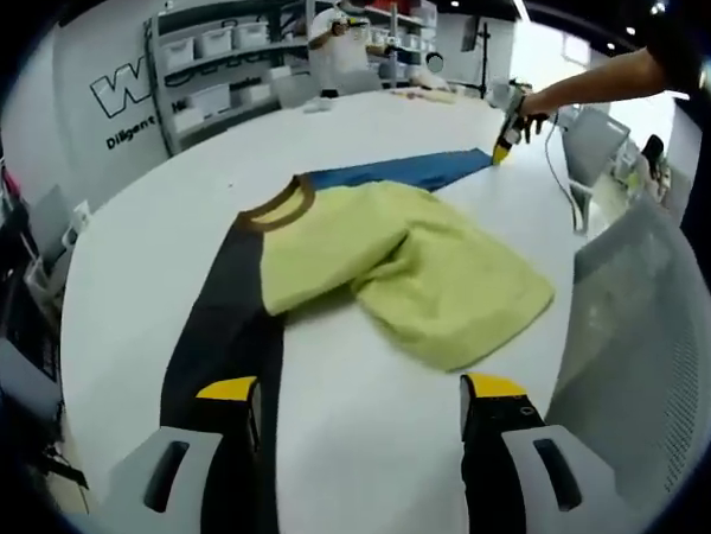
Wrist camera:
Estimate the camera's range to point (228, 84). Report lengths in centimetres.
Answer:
About 162.8 centimetres.
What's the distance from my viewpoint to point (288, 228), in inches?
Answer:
12.6 inches.
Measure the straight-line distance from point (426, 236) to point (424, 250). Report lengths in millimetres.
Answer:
~27 millimetres
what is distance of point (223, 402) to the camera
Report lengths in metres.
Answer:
Its depth is about 0.079 metres.
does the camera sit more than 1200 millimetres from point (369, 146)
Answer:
nope
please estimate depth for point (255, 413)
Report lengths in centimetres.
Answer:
Maybe 8.7 centimetres.
